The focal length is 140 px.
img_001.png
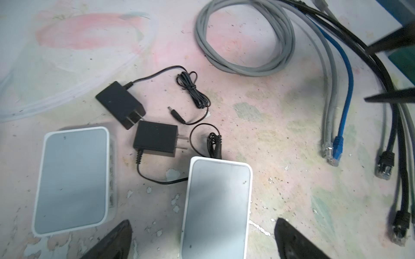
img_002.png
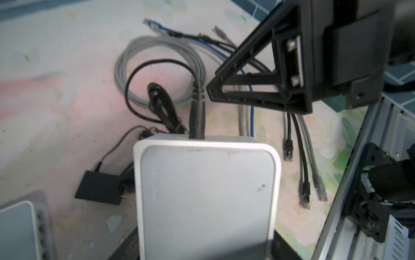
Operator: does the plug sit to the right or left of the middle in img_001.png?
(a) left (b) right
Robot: a
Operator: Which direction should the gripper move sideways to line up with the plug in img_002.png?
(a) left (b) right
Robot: b
